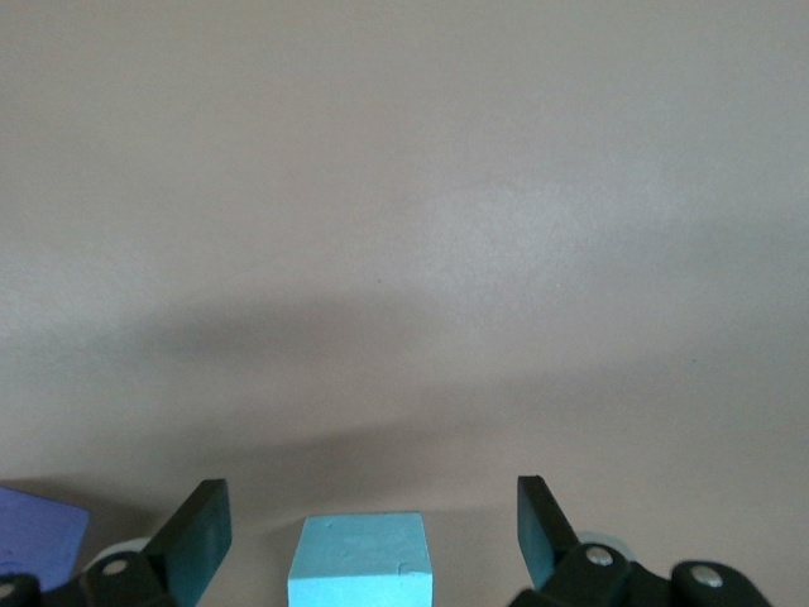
Taking x to grow rightward, would the offset dx = x_centre - x_object for the purple block at [41, 530] be positive or negative?
A. positive B. negative
Answer:
A
If the purple block at [41, 530] drifted to the left in the image, would it gain clearance from the light blue block at [355, 559]?
A. yes B. no
Answer:
A
